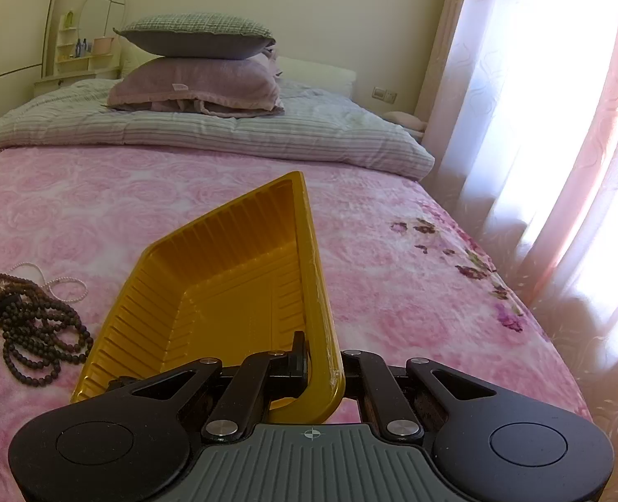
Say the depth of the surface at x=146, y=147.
27.2in

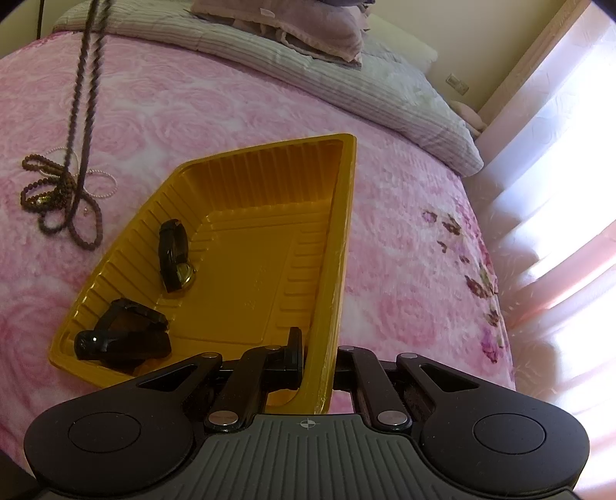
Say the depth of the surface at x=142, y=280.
9.1in

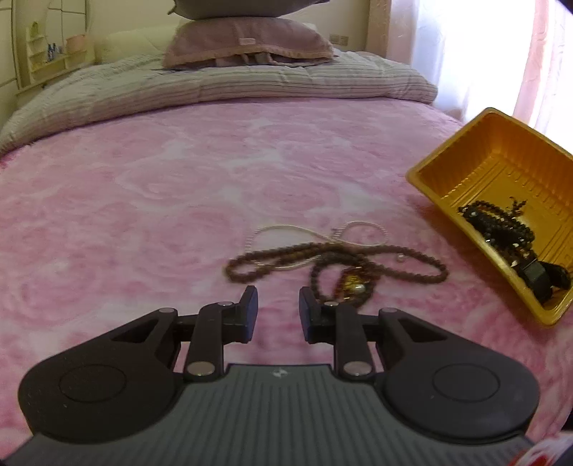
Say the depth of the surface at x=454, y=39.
39.0in

